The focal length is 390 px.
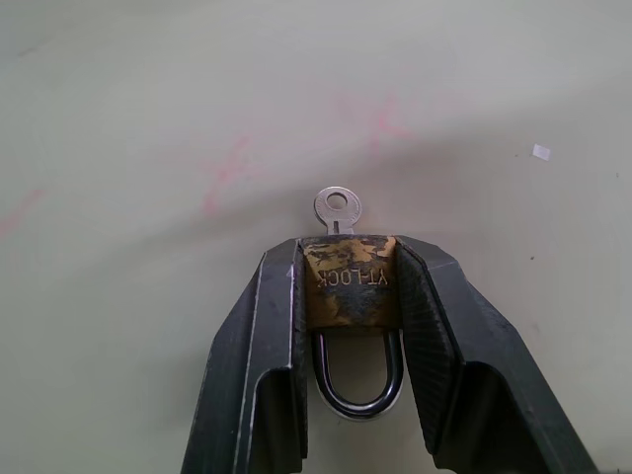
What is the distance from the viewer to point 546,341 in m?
0.10

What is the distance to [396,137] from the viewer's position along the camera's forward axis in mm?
126

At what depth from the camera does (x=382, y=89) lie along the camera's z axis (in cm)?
13.2

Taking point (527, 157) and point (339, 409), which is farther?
point (527, 157)

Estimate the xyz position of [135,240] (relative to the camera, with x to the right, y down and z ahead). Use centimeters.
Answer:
(-5.0, 0.1, 11.1)

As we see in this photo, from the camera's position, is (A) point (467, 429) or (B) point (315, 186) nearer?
(A) point (467, 429)

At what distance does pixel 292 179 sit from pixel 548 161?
3.20 inches

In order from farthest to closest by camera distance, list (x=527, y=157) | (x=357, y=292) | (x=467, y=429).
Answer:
(x=527, y=157) > (x=357, y=292) > (x=467, y=429)

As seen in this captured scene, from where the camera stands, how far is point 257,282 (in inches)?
2.89

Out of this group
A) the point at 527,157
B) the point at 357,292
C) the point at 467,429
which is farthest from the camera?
the point at 527,157

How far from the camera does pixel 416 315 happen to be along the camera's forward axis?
0.253ft

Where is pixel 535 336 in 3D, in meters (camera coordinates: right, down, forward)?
(0.058, 0.026, 0.100)

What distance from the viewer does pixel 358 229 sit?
115mm

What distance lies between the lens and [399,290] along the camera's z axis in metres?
0.09

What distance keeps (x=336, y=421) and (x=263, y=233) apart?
0.175 ft

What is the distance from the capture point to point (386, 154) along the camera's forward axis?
4.86 inches

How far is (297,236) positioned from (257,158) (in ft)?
0.10

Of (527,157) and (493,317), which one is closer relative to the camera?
(493,317)

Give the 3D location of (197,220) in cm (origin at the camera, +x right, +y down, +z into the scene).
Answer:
(-3.3, -0.5, 11.4)

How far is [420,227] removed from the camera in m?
0.11
